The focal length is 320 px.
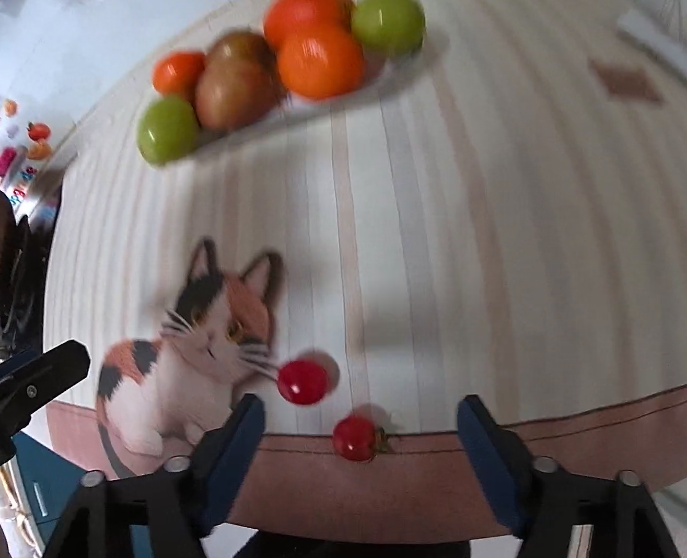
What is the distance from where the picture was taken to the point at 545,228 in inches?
6.87

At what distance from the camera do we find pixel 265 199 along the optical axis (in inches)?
9.62

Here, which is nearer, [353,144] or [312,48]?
[312,48]

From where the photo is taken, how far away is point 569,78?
185mm

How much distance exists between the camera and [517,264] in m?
0.176

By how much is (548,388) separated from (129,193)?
453 mm

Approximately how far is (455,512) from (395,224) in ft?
0.627

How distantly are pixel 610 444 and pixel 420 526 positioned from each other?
0.137 m

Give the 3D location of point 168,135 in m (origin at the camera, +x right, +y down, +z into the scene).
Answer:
(-0.141, -0.119, 0.215)

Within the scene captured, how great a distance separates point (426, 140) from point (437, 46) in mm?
117

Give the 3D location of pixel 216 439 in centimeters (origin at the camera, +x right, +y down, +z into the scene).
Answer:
(-3.8, 4.5, 8.0)

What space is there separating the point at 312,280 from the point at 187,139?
6.28 inches

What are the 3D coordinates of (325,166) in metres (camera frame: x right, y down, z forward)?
(-0.014, -0.084, 0.233)

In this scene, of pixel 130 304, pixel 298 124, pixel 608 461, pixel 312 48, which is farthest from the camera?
pixel 130 304

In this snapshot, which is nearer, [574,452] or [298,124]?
[574,452]

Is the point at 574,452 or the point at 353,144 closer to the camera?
the point at 574,452

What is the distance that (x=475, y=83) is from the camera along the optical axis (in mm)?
210

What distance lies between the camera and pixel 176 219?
0.911 feet

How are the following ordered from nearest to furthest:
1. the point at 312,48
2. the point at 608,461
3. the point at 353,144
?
the point at 608,461
the point at 312,48
the point at 353,144

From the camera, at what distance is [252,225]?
24.4 centimetres

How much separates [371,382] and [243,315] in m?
0.106

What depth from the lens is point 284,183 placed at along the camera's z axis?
242mm

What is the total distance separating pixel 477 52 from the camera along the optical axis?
0.707 ft
